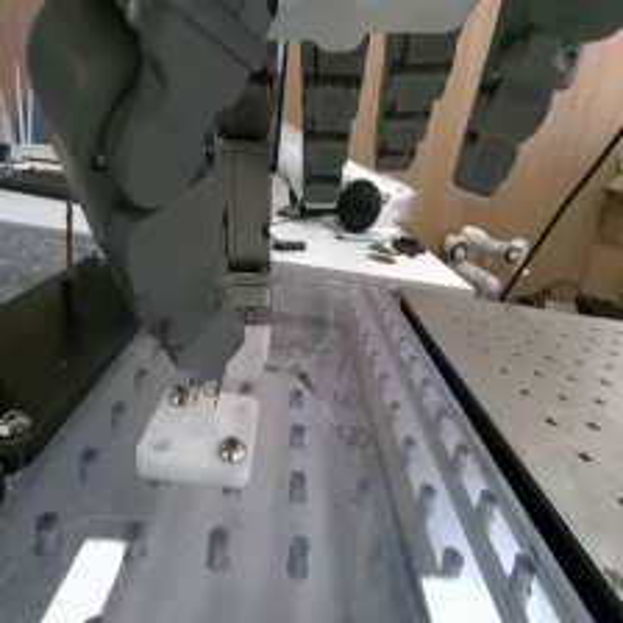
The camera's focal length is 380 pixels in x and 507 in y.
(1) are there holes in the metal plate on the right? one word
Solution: yes
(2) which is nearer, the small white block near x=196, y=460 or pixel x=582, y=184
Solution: the small white block near x=196, y=460
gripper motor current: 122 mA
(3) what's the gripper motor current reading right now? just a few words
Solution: 122 mA
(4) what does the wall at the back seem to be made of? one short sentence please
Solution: it looks like it's made of light wood panels.
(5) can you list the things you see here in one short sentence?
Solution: there's a grey gripper, a white block with screws, a clear plate with holes, a metal plate with holes, a white table with a round black object on it, and a white robot arm in the back.
